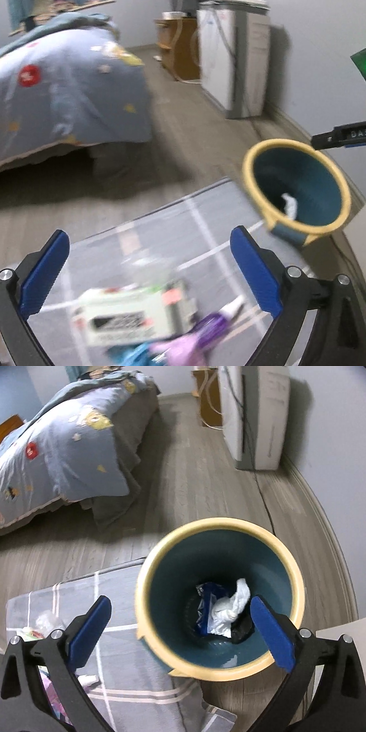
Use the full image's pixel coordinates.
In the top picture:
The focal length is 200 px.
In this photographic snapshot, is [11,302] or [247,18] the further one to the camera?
[247,18]

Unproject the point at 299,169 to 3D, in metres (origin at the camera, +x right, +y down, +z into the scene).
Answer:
(0.312, -0.031, 0.479)

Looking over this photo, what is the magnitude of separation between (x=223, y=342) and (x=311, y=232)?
214mm

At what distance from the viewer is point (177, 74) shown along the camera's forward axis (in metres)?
1.388

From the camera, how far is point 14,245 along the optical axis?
511 mm

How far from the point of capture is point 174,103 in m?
1.164

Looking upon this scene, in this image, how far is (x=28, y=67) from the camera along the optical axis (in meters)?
0.400

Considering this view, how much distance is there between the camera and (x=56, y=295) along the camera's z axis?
245 millimetres

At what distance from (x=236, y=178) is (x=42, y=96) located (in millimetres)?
706

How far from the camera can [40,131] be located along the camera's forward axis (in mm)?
509

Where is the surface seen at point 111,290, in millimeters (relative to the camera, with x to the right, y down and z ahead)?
(-92, 150, 240)

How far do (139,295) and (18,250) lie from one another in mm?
587

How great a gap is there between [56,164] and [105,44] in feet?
1.910

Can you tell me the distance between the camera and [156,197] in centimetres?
68.3

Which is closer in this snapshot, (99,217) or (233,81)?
(99,217)

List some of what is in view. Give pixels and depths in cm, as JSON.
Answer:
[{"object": "grey checked rug", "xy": [144, 230], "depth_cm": 33.8}, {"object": "wooden cabinet", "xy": [181, 44], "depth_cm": 121.6}, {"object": "blue patterned quilt", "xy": [18, 104], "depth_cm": 43.9}, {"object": "purple wrapper", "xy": [200, 333], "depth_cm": 20.2}, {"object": "pale green box", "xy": [127, 316], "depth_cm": 19.9}]

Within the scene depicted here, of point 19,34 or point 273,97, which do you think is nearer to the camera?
point 273,97

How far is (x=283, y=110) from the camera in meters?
0.938
